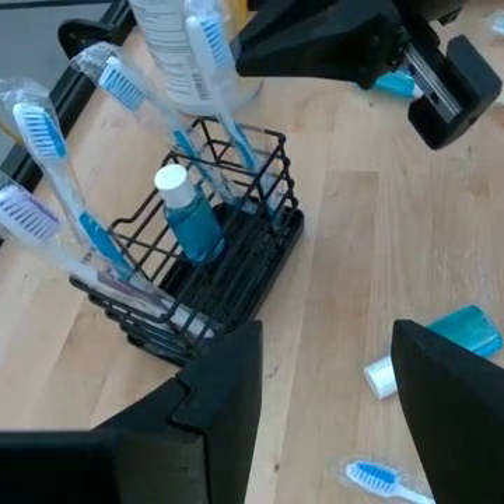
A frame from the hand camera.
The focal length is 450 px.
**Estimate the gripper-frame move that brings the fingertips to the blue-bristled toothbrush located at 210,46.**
4.8 centimetres to the left, 7.7 centimetres up and 15.4 centimetres forward

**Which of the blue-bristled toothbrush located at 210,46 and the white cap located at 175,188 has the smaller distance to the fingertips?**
the blue-bristled toothbrush

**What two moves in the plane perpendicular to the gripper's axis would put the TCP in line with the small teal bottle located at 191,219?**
7.7 centimetres to the left and 3.0 centimetres down

